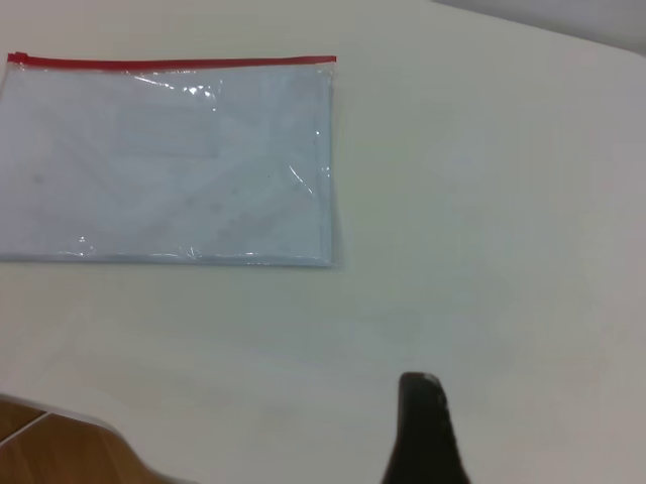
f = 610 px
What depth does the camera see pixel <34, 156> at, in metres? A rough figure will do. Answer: 0.55
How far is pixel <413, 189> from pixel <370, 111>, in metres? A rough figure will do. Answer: 0.10
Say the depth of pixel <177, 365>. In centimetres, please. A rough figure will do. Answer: 47
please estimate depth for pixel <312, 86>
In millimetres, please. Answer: 628
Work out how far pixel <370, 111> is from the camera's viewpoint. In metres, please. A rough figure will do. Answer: 0.62
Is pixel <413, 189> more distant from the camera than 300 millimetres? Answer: yep
